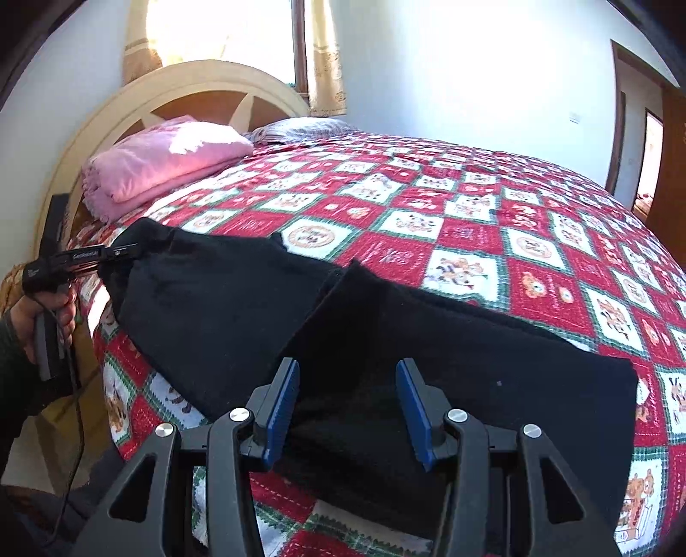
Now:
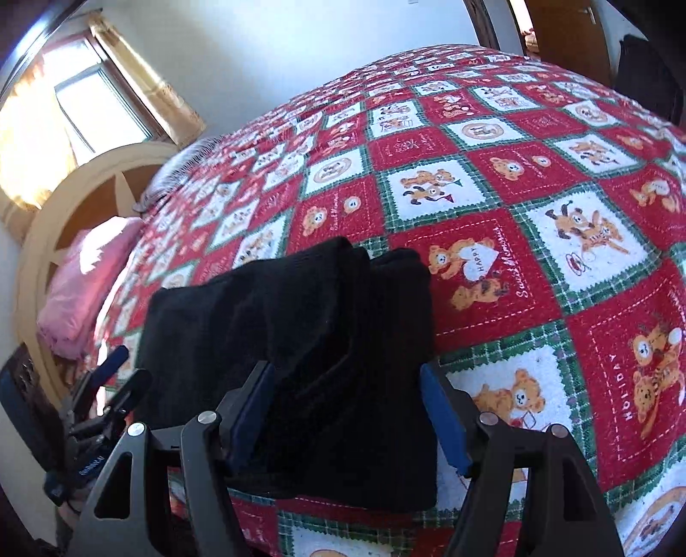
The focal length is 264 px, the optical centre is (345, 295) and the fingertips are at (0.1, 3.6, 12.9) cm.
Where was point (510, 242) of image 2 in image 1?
[654, 388]
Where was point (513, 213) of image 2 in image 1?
[655, 369]
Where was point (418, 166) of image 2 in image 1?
[604, 295]
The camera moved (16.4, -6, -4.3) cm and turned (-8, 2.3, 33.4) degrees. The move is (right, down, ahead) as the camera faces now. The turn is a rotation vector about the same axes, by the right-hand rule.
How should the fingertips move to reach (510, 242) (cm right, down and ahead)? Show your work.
Match in image 1: (654, 388)
Lens distortion: too large to triangulate
Depth ≈ 14.6 cm
Right of the camera ≈ 10.8 cm
Down from the camera ≈ -3.4 cm
Offset = (right, down, depth) − fingertips = (10.8, -3.4, 14.6) − (0.1, 3.6, 12.9) = (10.7, -7.0, 1.7) cm
Would the fingertips close on that exact spot? no
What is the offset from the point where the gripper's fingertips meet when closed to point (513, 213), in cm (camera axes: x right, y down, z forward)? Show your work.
Match in image 1: (655, 369)
Lens distortion: too large to triangulate
Depth ≈ 15.6 cm
Right of the camera ≈ 12.1 cm
Down from the camera ≈ -5.9 cm
Offset = (right, down, depth) − fingertips = (12.1, -5.9, 15.6) − (0.1, 3.6, 12.9) = (12.0, -9.5, 2.7) cm
Would the fingertips close on that exact spot? no
